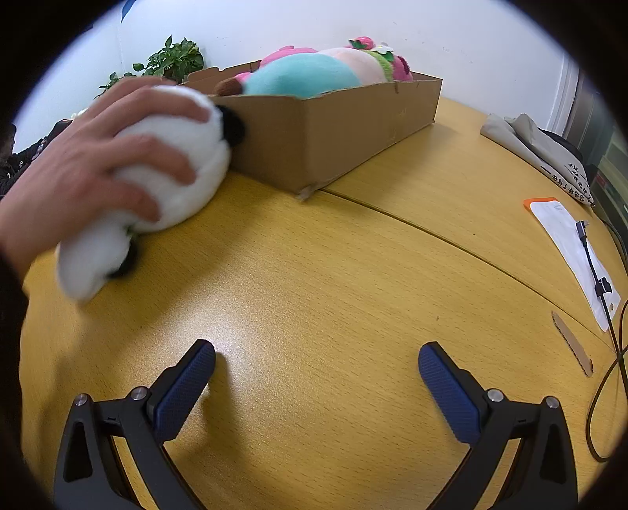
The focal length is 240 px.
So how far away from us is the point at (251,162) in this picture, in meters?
0.187 meters or so.
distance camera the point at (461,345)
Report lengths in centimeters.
Close to 11.2 centimeters.
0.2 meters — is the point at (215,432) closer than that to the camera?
Yes
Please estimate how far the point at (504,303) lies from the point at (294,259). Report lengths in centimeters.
I'd say 14.7 centimeters.
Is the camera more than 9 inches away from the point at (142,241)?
No
